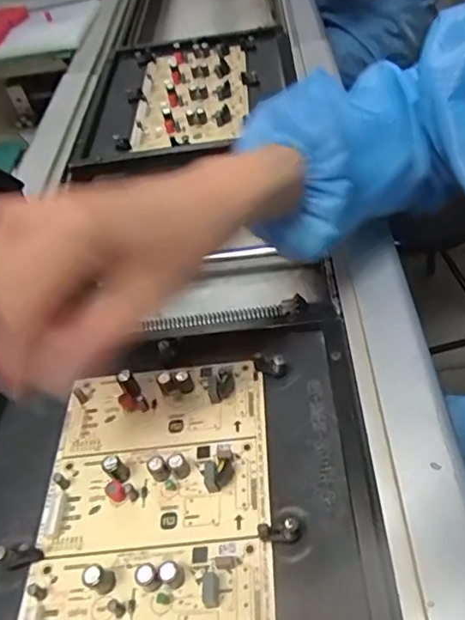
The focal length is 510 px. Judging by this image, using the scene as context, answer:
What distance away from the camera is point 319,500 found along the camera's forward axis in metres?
0.272

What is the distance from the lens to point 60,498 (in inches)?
11.70

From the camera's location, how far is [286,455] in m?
0.295

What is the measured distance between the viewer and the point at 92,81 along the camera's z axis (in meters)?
0.665

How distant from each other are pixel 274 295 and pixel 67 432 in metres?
0.260

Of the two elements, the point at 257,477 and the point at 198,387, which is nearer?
the point at 257,477

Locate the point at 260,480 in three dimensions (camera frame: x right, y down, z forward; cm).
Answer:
(1.6, 9.5, 28.4)

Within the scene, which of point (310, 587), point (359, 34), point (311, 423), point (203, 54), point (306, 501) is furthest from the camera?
point (359, 34)

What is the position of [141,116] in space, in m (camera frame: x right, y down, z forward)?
(-0.097, -0.209, 0.572)

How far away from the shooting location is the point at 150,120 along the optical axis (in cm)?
57.2

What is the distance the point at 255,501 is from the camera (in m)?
0.278

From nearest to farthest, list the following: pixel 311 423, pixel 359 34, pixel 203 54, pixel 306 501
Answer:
pixel 306 501
pixel 311 423
pixel 203 54
pixel 359 34

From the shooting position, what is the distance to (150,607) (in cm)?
25.3

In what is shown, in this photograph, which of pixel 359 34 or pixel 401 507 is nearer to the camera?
pixel 401 507

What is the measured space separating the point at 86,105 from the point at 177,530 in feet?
1.691

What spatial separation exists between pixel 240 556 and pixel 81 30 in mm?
799

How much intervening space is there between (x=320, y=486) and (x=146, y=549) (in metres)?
0.097

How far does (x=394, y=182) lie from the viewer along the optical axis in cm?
32.2

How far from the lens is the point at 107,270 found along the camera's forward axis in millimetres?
227

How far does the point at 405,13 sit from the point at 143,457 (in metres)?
1.183

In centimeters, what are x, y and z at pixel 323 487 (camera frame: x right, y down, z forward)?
(5.0, 9.7, 27.6)

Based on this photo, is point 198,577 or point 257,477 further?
point 257,477
